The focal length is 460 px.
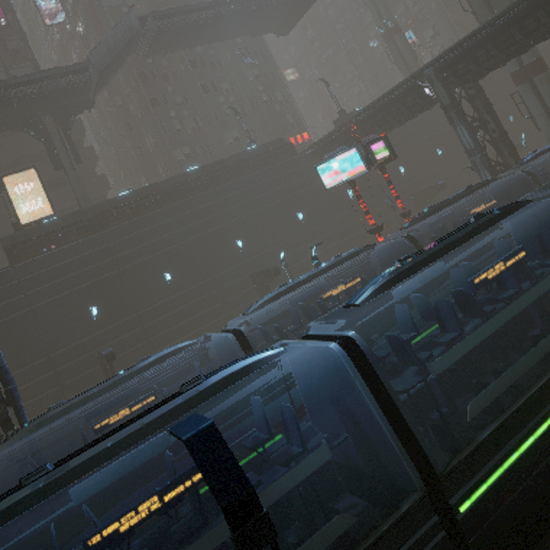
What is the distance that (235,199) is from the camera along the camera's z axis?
35.1 meters

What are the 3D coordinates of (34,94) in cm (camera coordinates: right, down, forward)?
(-1731, -1288, 2962)

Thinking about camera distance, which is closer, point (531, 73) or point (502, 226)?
point (502, 226)

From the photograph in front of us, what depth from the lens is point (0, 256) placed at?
35912 millimetres

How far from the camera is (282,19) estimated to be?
4469 centimetres

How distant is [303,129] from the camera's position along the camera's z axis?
53259mm

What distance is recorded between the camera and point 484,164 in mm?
28765

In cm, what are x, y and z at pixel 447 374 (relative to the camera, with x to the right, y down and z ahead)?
(415, 233, 1280)

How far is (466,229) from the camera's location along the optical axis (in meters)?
11.8

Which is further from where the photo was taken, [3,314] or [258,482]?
[3,314]

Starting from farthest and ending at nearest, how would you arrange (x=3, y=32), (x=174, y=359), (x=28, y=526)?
1. (x=3, y=32)
2. (x=174, y=359)
3. (x=28, y=526)

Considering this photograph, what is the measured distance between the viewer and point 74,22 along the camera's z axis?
49.2 metres

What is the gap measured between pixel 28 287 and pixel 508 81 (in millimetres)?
53468

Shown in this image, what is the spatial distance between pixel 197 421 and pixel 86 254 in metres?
27.2

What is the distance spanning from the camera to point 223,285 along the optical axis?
111ft

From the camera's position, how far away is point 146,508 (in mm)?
6667

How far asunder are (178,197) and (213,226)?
133 inches

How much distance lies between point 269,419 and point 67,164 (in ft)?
86.3

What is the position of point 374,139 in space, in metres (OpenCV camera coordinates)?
(5.15, -7.39, 25.10)

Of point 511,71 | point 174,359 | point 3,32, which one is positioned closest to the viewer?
point 174,359

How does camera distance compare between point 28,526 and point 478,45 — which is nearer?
point 28,526

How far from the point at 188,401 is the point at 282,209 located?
3001cm

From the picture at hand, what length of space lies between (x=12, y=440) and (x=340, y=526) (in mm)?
9099
